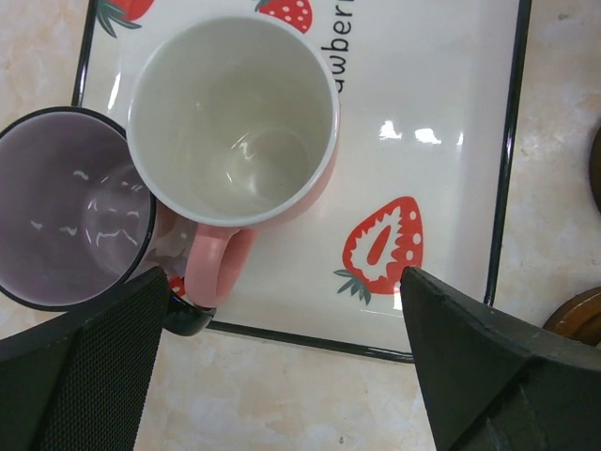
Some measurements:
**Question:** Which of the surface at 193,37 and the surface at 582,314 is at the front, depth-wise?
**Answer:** The surface at 193,37.

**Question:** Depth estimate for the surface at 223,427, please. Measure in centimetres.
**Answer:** ~24.8 centimetres.

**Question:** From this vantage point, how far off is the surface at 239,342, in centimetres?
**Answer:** ~25.1 centimetres.

